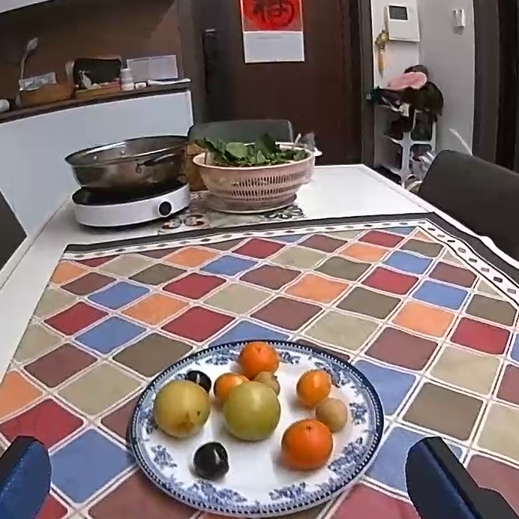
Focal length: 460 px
Which way should the blue-patterned white plate at column 354, row 464 be pushed to move it toward the middle of the photo, left or right? Format: JSON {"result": "left"}
To get the green apple sliding away from the white cooker, which side of it do I hit, left or right, camera view? Format: JSON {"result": "left"}
To touch the green apple, would the camera have to travel farther than the white cooker is from it? Format: JSON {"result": "no"}
Would the left-right distance between the green apple and the white cooker start shrinking if the green apple rolled toward the right of the picture? Format: JSON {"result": "no"}
Would a camera move just long enough to touch the white cooker be too short to touch the green apple? Format: JSON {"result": "no"}
